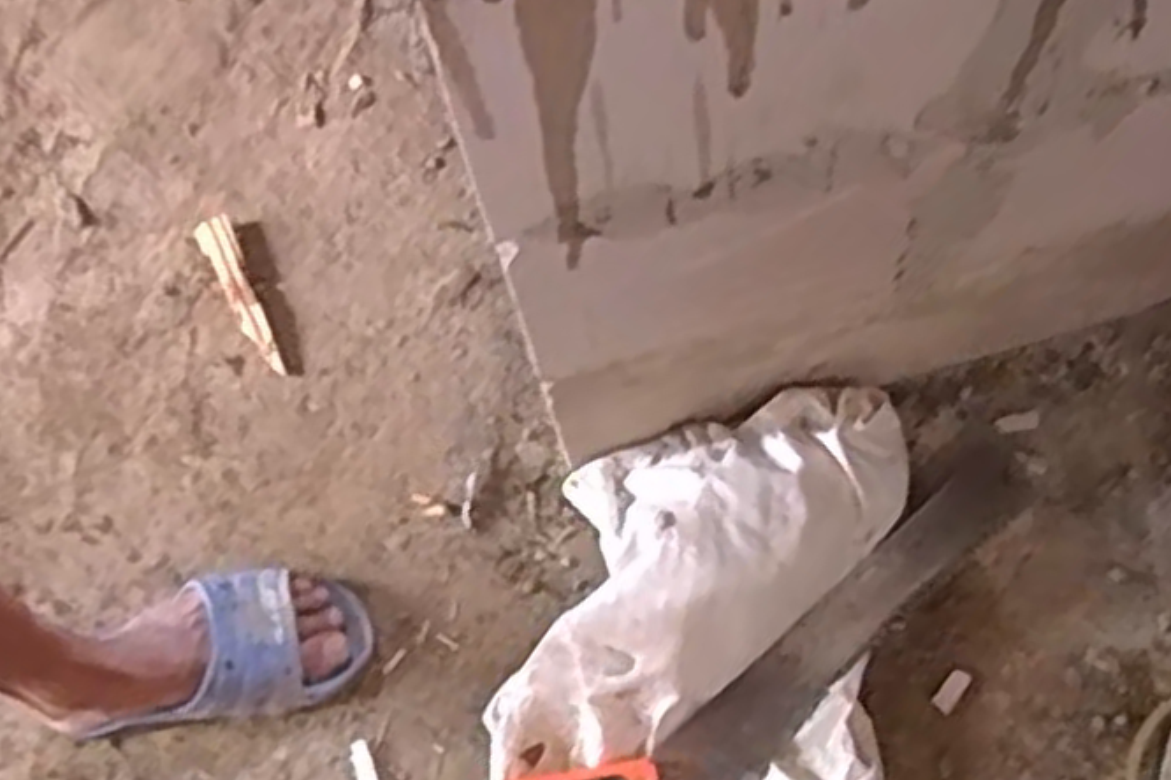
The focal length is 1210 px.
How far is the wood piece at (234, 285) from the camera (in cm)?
112.7
